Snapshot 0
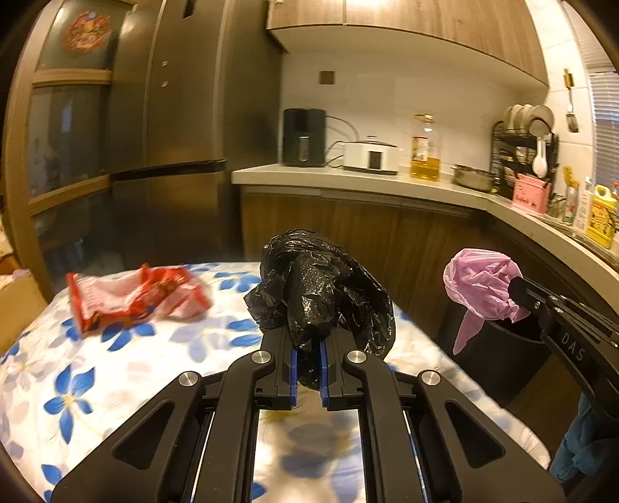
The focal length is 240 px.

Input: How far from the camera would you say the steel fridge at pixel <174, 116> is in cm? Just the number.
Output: 68.9
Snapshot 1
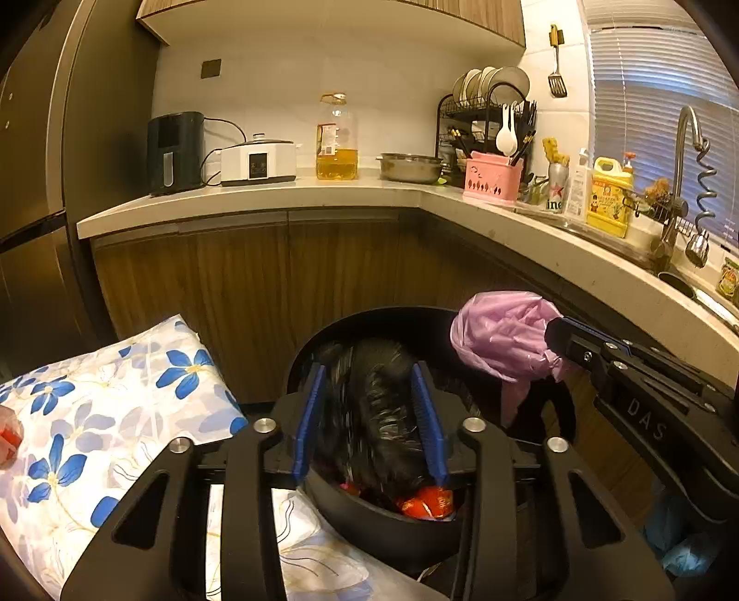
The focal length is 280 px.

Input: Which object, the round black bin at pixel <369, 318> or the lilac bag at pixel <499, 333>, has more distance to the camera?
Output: round black bin
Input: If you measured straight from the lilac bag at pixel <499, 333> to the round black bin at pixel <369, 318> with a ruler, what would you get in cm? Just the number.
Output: 15.0
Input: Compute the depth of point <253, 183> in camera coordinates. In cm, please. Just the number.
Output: 80.0
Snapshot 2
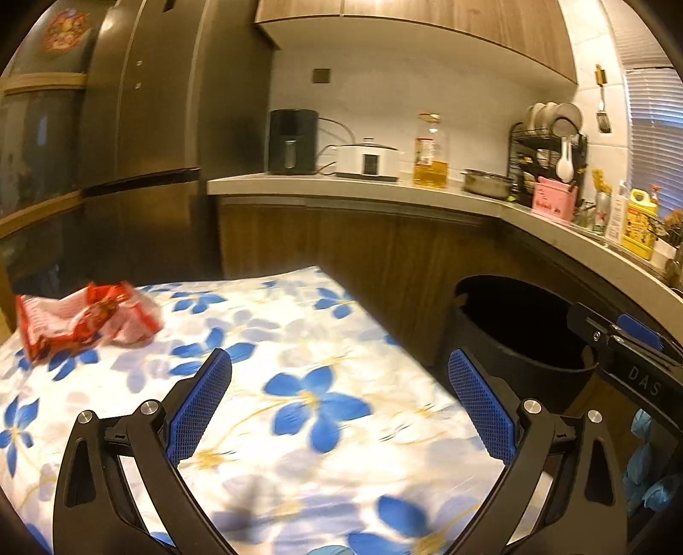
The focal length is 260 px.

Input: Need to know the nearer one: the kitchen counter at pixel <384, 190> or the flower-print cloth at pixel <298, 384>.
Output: flower-print cloth
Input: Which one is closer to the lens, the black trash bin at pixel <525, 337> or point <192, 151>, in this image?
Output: black trash bin at pixel <525, 337>
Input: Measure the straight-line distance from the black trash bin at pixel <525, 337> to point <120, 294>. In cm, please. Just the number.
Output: 58.8
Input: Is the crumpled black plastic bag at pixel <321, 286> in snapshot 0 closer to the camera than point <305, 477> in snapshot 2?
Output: yes
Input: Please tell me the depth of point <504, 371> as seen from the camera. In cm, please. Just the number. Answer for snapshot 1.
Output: 15.6
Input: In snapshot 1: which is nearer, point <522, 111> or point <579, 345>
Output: point <579, 345>
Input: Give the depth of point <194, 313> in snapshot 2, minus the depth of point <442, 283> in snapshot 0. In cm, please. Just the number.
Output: -54.9
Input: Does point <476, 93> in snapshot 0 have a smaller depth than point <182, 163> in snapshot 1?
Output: no
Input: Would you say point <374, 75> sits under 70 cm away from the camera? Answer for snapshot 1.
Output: no
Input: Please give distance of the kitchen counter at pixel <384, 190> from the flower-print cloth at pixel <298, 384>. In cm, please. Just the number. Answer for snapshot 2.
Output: 66.1
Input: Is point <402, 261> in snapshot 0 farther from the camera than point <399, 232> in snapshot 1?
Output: yes
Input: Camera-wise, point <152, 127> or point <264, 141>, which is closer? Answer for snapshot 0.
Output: point <152, 127>
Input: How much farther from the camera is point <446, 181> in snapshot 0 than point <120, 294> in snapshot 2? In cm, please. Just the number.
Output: 84.4
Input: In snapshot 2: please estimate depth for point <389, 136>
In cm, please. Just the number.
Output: 118.2
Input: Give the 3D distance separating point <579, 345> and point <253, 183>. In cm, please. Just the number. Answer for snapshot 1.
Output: 92.2
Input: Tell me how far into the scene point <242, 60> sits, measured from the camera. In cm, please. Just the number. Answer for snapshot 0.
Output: 71.0
